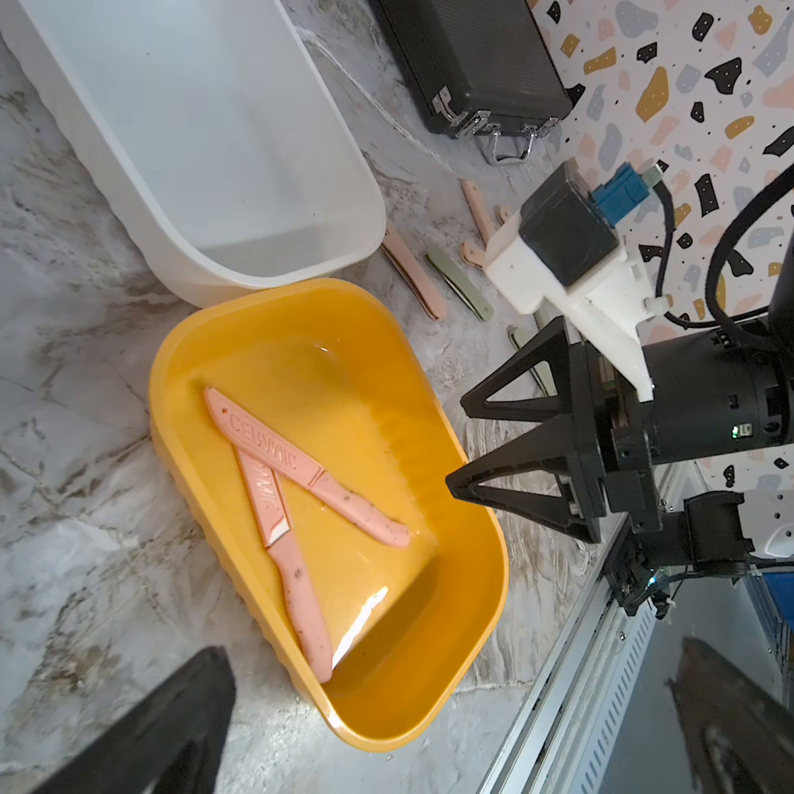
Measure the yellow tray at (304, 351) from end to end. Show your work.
True size ≈ 24.0 cm
Edge pixels: (228, 302), (451, 692)
Size in pixels = √((451 - 228)² + (692 - 302)²) = 449 px
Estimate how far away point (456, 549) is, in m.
0.347
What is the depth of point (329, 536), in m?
0.299
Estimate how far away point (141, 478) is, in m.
0.240
